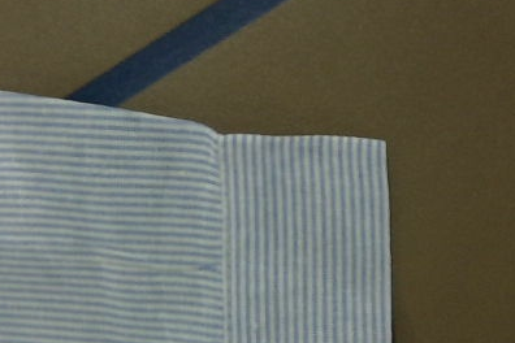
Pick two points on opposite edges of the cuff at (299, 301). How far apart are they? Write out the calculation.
Physical size ~ 4.4 cm
Endpoints: (227, 302), (390, 301)
Size in the image = sqrt((390 - 227)**2 + (302 - 301)**2) = 163 px
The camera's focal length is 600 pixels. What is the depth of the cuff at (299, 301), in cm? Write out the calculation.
Distance = focal length * physical size / size in the image = 600 * 4.4 / 163 = 16.2 cm
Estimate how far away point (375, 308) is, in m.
0.160
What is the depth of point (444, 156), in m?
0.159
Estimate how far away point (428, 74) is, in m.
0.159
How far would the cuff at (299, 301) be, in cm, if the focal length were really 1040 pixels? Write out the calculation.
Distance = focal length * physical size / size in the image = 1040 * 4.4 / 163 = 28.1 cm
